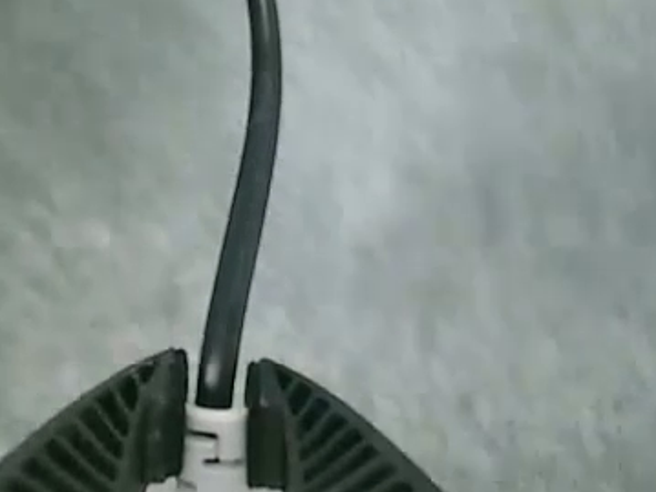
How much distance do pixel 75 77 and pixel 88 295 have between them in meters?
0.075

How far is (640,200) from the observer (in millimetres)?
298

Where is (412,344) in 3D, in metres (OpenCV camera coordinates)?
(0.029, 0.034, 0.291)

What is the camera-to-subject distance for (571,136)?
29.5 centimetres

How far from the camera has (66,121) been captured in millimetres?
276

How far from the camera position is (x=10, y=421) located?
0.277 meters

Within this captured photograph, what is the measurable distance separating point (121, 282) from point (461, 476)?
0.135 metres

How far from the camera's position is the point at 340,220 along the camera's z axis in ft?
0.938

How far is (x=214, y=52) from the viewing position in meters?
0.281

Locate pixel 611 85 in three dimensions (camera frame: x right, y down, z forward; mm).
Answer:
(97, -55, 296)

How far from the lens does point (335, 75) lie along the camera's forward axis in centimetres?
28.5

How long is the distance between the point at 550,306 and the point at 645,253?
3.7 cm

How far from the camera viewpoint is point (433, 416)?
293 millimetres

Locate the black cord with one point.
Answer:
[253,119]

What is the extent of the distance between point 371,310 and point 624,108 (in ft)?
0.363
